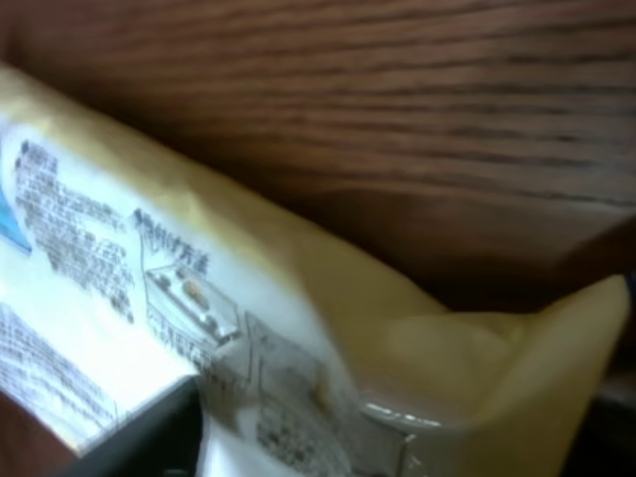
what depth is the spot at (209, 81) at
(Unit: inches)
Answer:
4.9 in
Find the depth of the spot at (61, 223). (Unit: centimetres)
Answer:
10.8 cm
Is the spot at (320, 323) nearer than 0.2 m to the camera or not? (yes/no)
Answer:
yes
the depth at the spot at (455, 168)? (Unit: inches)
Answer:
3.6 in
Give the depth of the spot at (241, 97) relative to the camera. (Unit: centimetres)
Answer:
12.0 cm
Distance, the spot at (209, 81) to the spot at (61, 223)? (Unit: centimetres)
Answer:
4.9 cm
